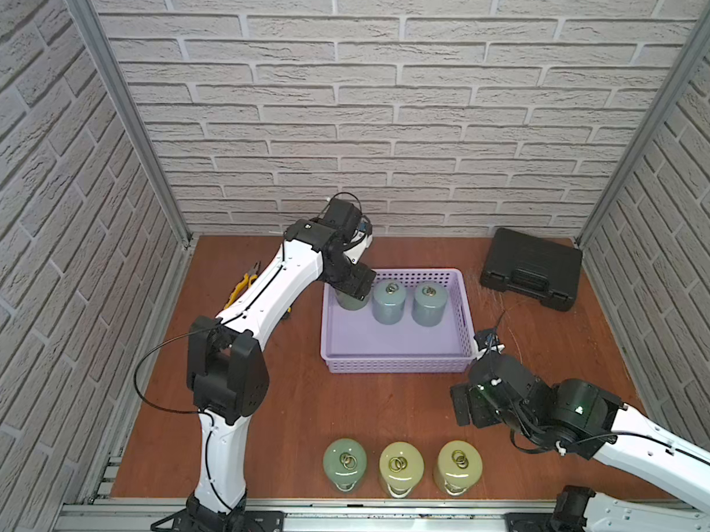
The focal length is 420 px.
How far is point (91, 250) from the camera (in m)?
0.845
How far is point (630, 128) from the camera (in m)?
0.997
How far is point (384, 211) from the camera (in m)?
1.209
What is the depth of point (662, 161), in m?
0.954
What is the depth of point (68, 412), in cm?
78.6
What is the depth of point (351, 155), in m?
1.061
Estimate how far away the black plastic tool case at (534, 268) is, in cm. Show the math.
Edge pixels: (489, 253), (579, 283)
Actual size ≈ 24.2 cm
Size in the image = √((579 - 489)² + (283 - 253)²) = 95 px
Distance = focal length × actual size / size in the image = 420 × 24.2 / 95 = 107.0 cm
